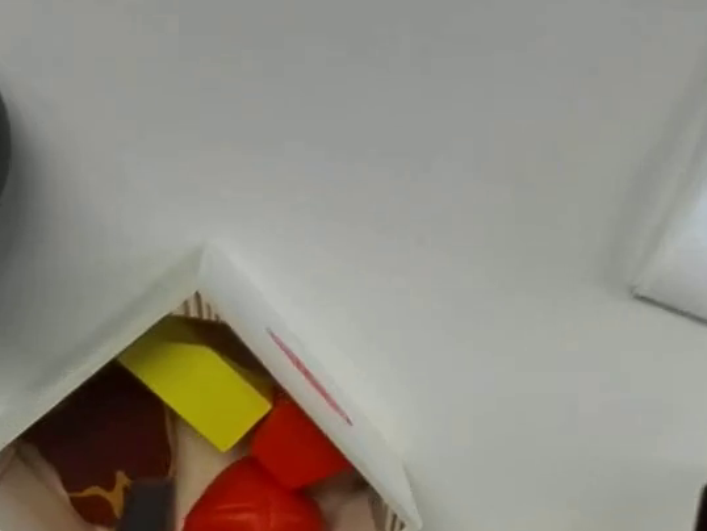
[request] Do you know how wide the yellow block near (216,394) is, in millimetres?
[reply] It's about 30mm across.
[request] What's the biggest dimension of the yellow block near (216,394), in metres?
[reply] About 0.056m, I think.
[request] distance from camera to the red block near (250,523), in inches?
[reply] It's 15.0in away.
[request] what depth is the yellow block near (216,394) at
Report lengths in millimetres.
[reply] It's about 382mm away.
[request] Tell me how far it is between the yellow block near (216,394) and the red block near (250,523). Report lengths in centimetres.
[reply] Looks like 5.3cm.
